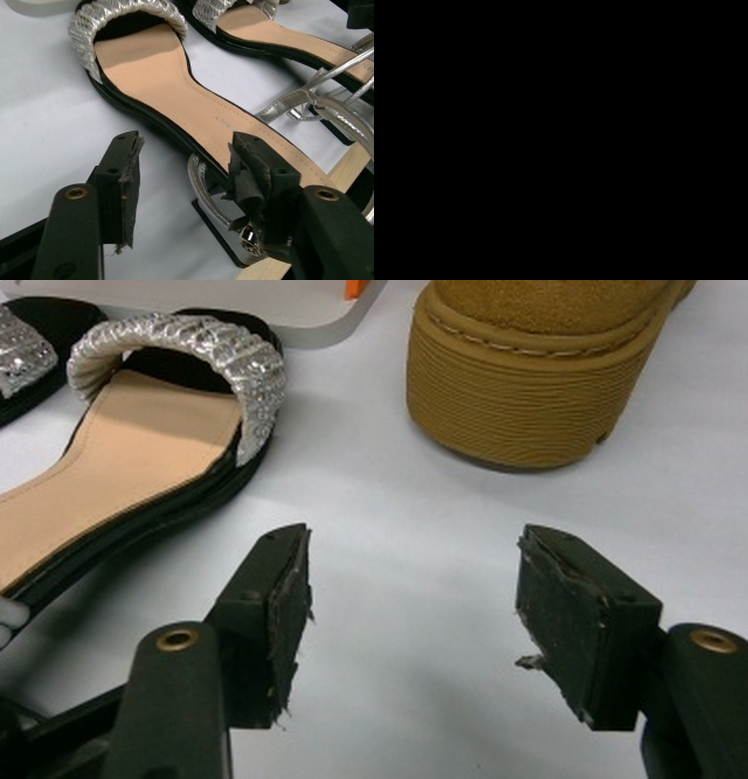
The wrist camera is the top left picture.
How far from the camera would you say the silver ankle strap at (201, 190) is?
Depth: 152 mm.
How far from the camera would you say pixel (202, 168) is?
Depth: 156 mm.
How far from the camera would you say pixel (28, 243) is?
Depth: 62 mm.
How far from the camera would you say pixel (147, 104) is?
Depth: 167 mm.
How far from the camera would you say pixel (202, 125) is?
Depth: 163 mm.
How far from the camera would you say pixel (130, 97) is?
Depth: 168 mm.
